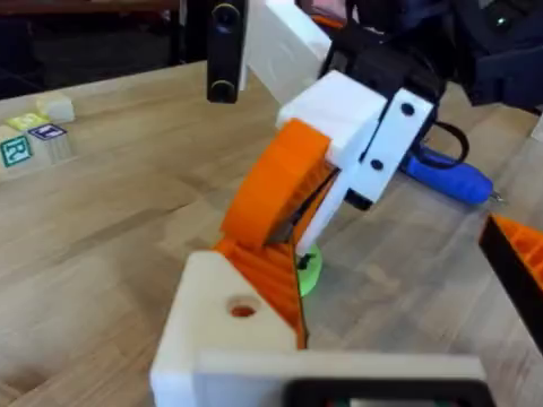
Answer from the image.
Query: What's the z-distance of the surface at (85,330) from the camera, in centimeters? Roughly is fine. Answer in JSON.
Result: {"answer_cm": 31}
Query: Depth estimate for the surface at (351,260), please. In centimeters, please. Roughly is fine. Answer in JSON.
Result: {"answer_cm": 41}
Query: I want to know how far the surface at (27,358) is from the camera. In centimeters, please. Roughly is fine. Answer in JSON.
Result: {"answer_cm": 29}
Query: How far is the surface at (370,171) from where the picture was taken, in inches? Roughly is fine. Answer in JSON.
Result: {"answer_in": 9}
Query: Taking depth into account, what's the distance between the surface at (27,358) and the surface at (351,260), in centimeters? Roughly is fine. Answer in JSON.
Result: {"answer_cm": 28}
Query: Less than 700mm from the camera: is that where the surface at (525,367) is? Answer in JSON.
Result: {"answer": true}
